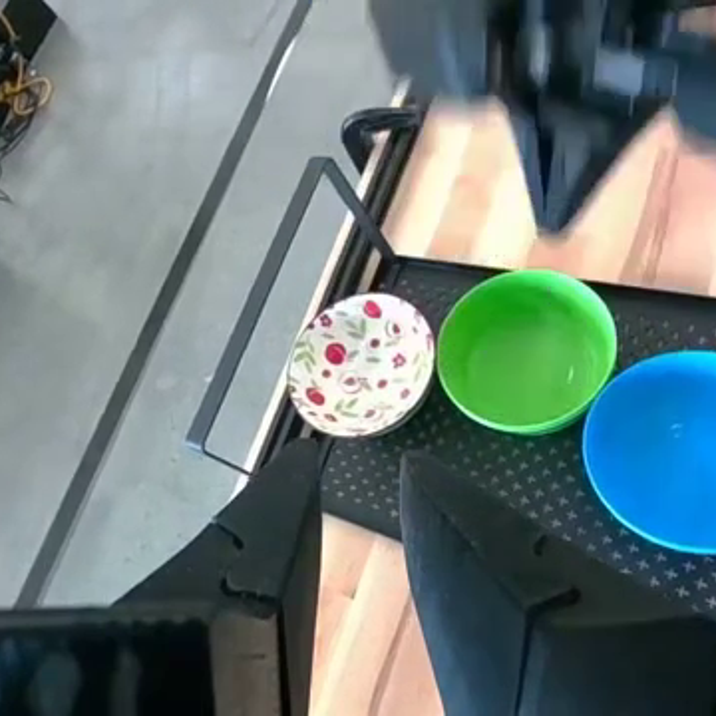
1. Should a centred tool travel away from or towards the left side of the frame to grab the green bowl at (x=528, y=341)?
Away from.
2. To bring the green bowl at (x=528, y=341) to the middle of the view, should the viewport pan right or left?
Right.
